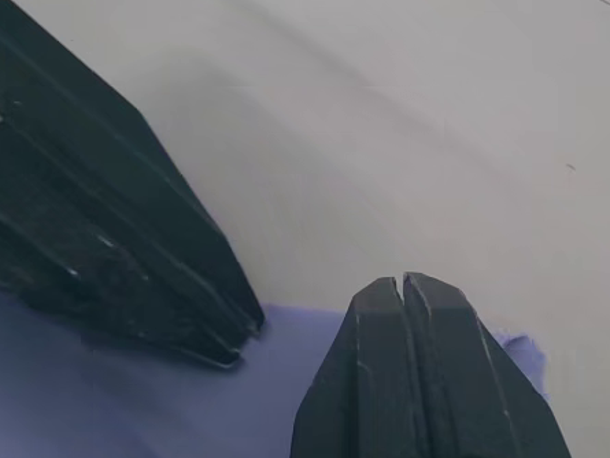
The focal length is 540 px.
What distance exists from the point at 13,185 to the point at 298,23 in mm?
109

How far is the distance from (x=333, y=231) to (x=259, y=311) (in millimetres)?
31

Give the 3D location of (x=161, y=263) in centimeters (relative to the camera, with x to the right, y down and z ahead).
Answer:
(-2.4, 0.6, 9.2)

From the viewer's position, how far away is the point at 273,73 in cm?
15.4

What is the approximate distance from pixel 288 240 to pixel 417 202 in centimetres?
3.2

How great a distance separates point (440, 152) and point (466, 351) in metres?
0.078

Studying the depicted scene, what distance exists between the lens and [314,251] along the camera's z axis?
0.382ft

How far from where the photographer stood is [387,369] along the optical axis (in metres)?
0.065

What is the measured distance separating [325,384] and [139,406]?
43 millimetres

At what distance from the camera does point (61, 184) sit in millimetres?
89

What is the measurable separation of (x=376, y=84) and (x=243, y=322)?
0.281 ft

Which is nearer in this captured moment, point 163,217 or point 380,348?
point 380,348

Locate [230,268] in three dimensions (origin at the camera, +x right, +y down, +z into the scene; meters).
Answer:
(-0.013, 0.007, 0.095)

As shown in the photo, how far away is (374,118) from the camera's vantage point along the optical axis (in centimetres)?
14.3

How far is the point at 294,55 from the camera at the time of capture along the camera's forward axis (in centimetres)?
15.9

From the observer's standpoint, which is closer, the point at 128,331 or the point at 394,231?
the point at 128,331

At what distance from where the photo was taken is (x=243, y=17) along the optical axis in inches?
6.69

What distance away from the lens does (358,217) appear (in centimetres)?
12.3

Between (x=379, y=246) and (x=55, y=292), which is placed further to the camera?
(x=379, y=246)

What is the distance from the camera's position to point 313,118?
0.468ft

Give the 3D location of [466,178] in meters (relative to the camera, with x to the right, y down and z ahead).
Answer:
(0.040, -0.012, 0.129)
